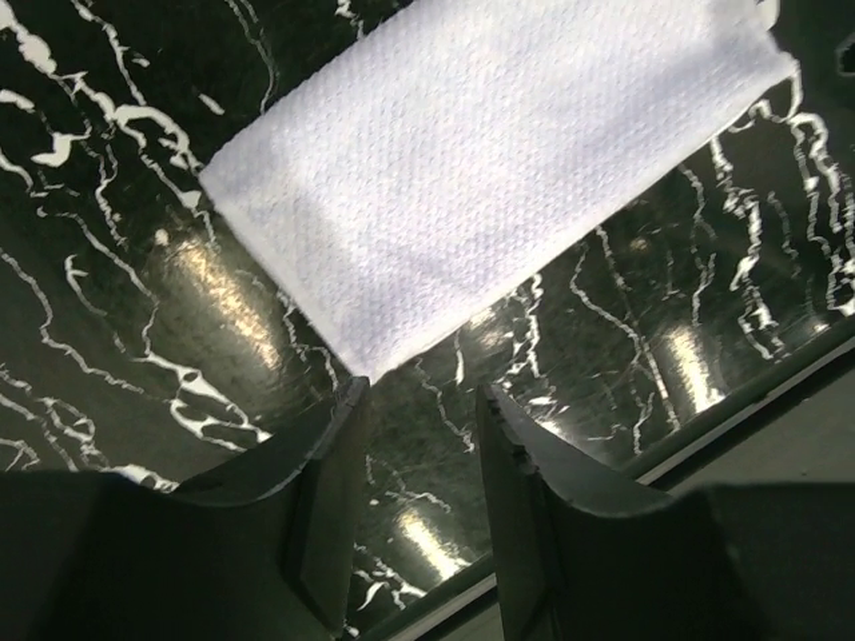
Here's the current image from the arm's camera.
(1) Where does the white towel near <476, 134> sit laterally compared with the fingertips, in cm? Format: JSON Count right as positive.
Solution: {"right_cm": 2.1}
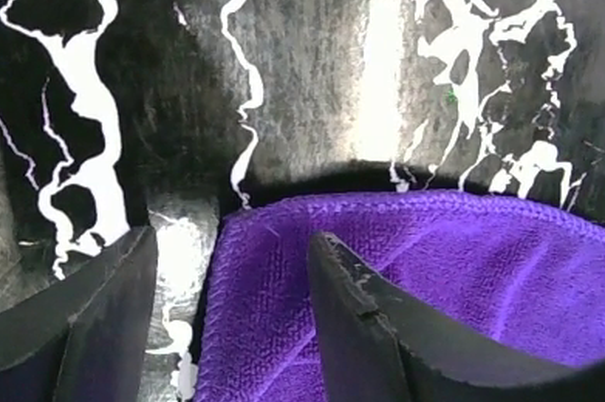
(2) Where does the purple towel near <560, 288> sit laterally compared with the fingertips, in cm? Format: JSON Count right as positive.
Solution: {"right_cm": 10.9}
